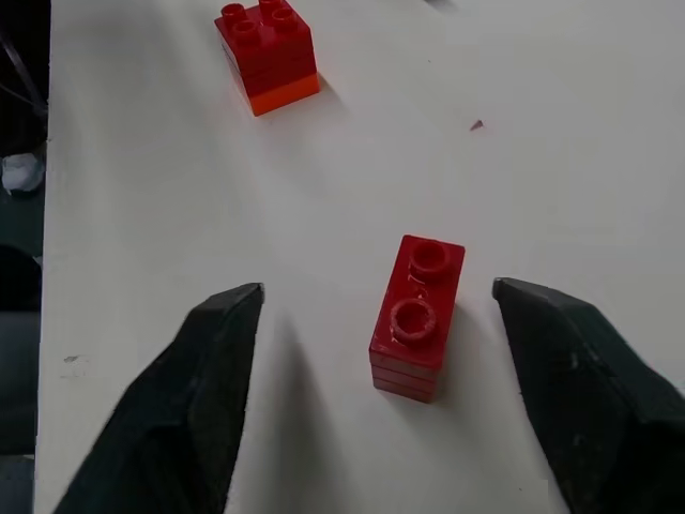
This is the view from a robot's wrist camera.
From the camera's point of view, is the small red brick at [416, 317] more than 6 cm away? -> Yes
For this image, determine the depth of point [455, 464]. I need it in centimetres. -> 9.8 cm
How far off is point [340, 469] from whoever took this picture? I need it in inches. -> 3.9 in
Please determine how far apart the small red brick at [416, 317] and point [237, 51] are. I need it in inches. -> 4.9 in
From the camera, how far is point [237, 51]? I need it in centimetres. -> 15.9 cm
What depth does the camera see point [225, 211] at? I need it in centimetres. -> 15.2 cm
